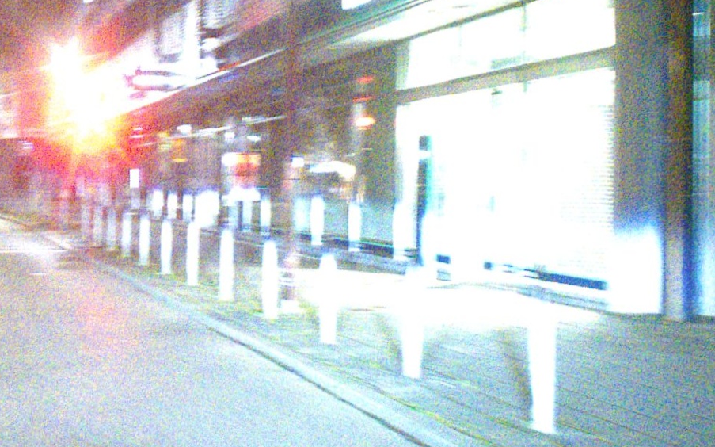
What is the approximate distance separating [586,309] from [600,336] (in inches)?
92.3

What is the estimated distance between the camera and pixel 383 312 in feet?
44.5

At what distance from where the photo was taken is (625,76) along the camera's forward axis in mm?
13762

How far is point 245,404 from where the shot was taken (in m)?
8.70

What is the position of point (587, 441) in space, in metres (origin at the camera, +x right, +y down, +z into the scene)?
(1.24, 1.13, 7.13)

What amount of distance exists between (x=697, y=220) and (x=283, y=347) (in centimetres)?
464

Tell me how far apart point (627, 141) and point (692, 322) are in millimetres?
1998

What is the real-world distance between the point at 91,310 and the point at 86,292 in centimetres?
228

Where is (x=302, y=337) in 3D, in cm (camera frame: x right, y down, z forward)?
(-49, 97, 1147)

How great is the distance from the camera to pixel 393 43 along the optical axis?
20344mm

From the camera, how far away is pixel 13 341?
39.4 feet

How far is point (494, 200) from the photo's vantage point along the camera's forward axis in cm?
1739

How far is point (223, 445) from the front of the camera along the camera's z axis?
24.2ft

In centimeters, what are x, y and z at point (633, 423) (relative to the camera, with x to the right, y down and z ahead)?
(160, 111, 767)

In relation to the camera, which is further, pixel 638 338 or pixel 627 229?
pixel 627 229

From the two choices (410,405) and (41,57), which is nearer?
(410,405)

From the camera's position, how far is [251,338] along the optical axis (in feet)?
38.3

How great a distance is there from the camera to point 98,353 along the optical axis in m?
11.0

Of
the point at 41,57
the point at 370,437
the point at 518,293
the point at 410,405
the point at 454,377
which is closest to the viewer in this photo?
the point at 370,437

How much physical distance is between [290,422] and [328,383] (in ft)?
4.13

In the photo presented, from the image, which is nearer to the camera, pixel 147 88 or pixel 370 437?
pixel 370 437

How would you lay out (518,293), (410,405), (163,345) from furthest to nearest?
(518,293), (163,345), (410,405)

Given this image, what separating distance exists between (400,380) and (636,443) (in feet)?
7.55
